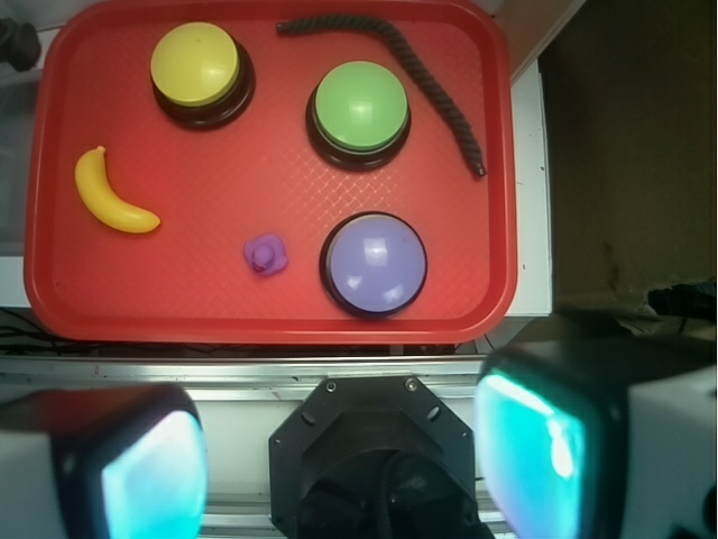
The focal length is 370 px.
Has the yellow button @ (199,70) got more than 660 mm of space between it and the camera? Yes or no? No.
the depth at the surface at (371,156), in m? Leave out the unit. 0.295
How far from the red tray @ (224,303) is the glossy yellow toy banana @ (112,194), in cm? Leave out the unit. 12.8
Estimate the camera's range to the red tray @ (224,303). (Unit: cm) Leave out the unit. 29.9
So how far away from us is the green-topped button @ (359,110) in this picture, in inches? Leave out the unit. 11.1
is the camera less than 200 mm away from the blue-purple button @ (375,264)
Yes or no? No.
